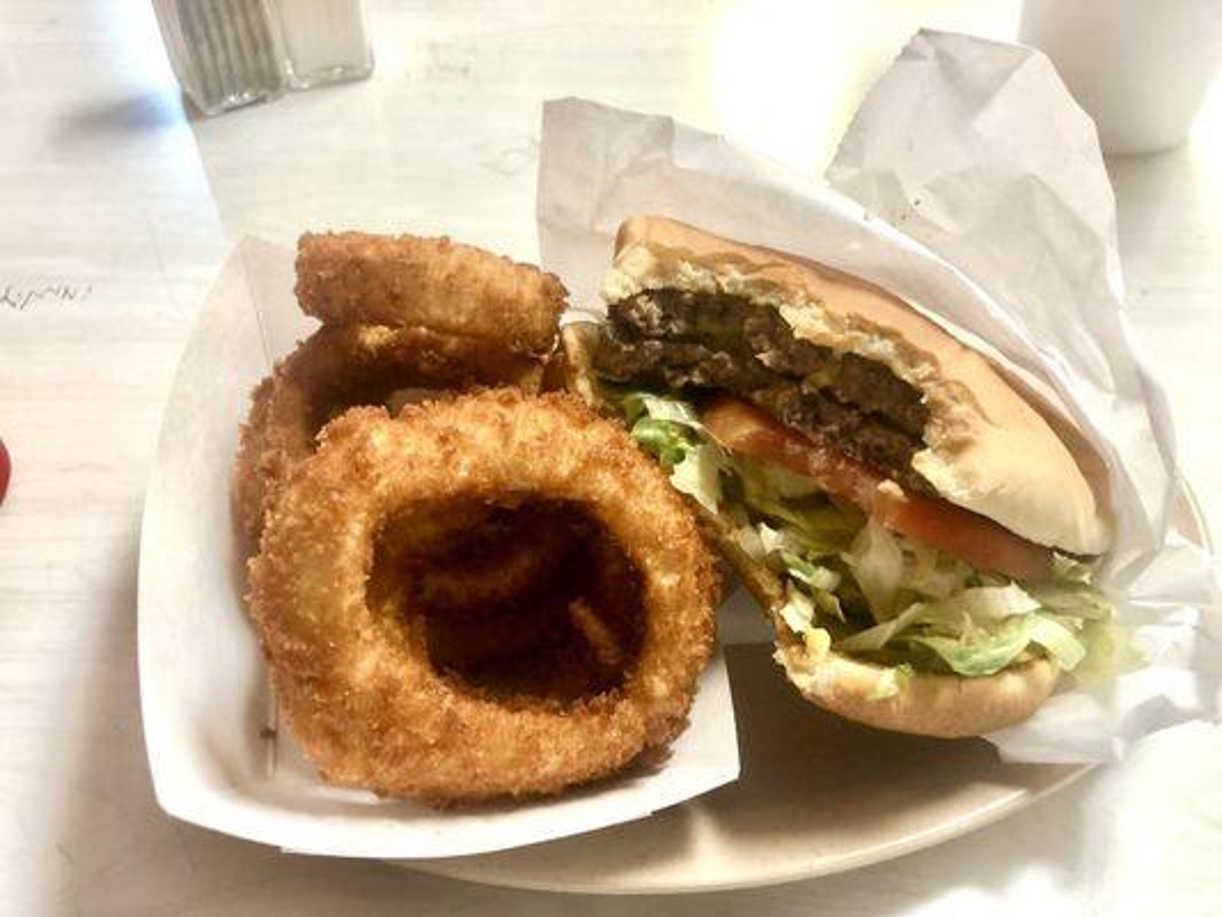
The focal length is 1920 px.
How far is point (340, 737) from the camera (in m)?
0.349
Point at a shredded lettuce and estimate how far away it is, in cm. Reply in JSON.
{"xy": [879, 571], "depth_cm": 38.0}
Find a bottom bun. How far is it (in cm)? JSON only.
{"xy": [835, 668], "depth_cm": 36.7}
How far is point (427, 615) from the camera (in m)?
0.396
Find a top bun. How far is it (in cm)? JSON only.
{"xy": [915, 349], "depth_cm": 37.0}
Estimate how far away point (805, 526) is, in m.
0.390
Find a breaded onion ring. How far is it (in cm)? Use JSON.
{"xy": [386, 661], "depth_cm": 35.6}
